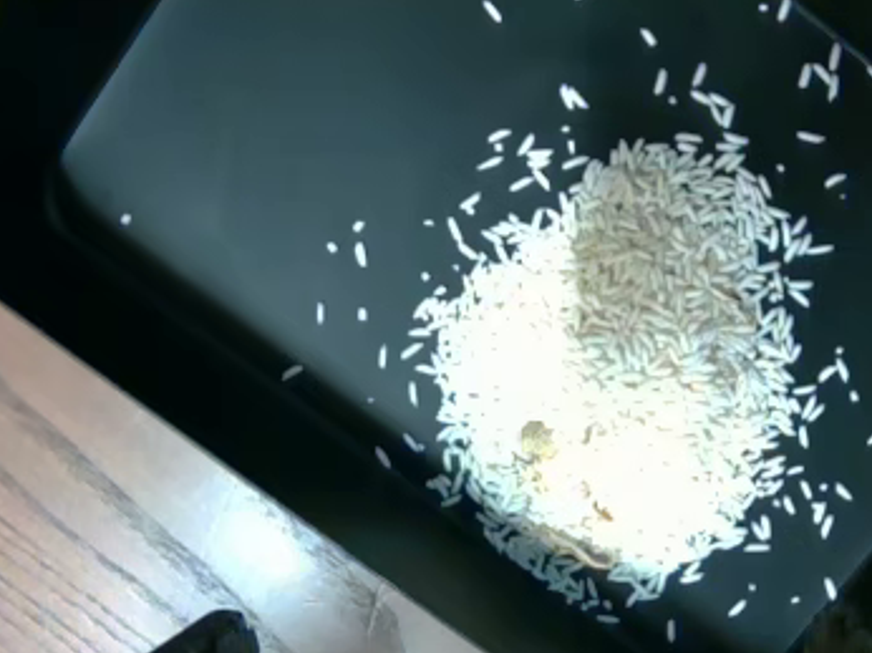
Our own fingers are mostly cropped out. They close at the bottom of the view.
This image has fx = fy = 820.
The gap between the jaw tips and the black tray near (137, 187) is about 184 millimeters.
